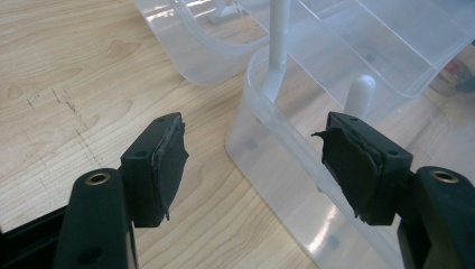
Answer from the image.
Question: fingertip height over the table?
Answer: 13.0 centimeters.

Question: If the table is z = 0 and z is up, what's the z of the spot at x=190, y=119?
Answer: 0.0 centimeters.

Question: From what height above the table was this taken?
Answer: 22.1 centimeters.

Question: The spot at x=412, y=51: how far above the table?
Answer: 12.3 centimeters.

